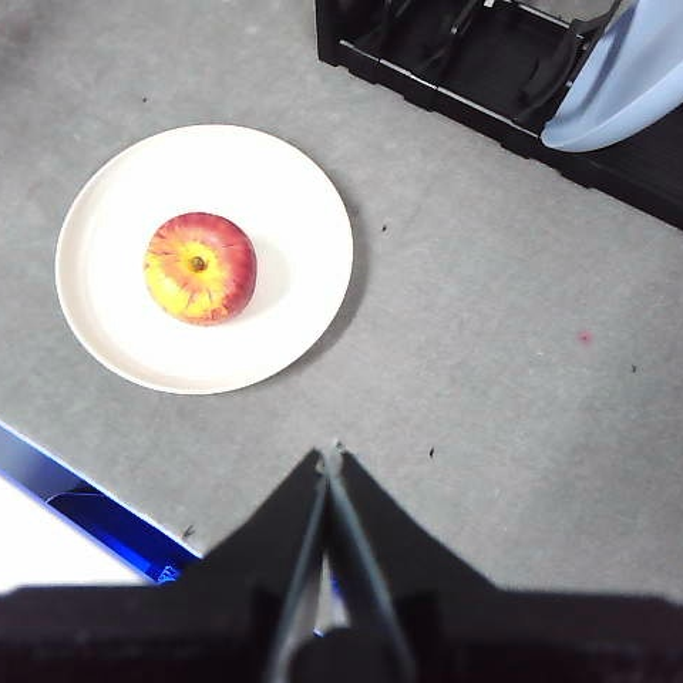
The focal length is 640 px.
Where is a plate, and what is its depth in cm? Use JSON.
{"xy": [236, 174], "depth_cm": 48.1}
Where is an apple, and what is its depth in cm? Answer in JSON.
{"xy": [199, 259], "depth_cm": 39.3}
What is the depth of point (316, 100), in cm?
50.2
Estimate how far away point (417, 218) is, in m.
0.47
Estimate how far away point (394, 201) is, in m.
0.47
